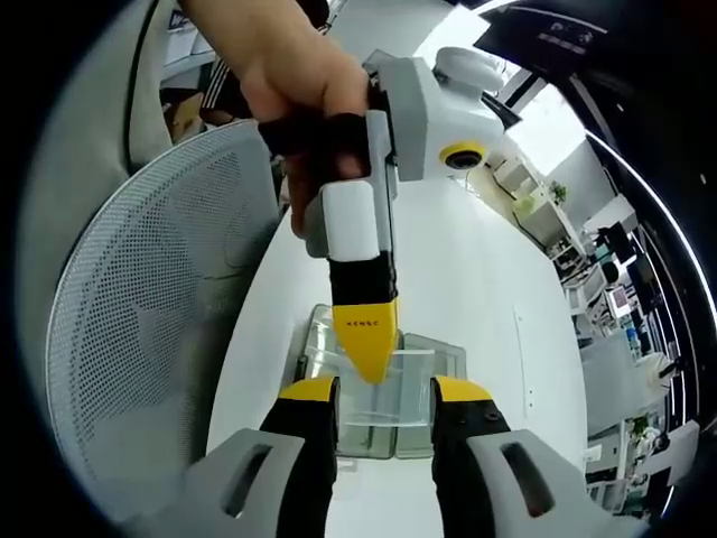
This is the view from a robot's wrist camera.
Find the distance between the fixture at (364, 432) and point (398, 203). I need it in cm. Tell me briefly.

Going straight from the fixture at (364, 432) to point (398, 203) covers 45.2 centimeters.

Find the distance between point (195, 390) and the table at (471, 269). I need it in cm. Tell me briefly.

Going straight from point (195, 390) to the table at (471, 269) covers 56.8 centimeters.

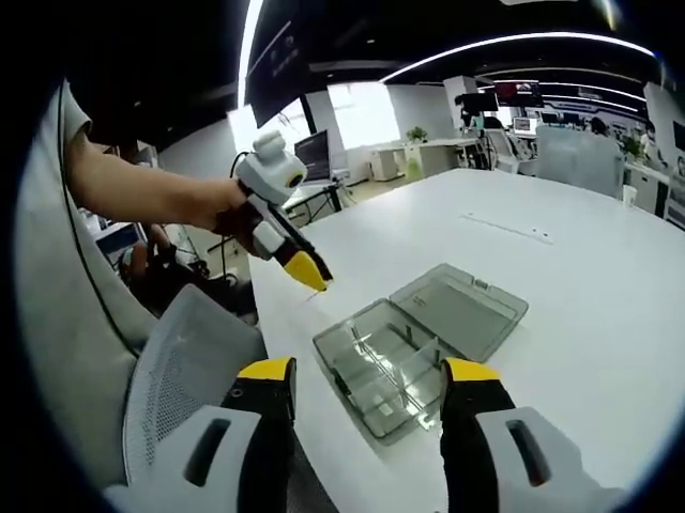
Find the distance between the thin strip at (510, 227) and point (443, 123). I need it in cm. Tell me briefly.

Going straight from the thin strip at (510, 227) to point (443, 123) covers 596.1 centimeters.

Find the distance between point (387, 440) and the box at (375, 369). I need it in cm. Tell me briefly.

Going straight from point (387, 440) to the box at (375, 369) covers 10.0 centimeters.

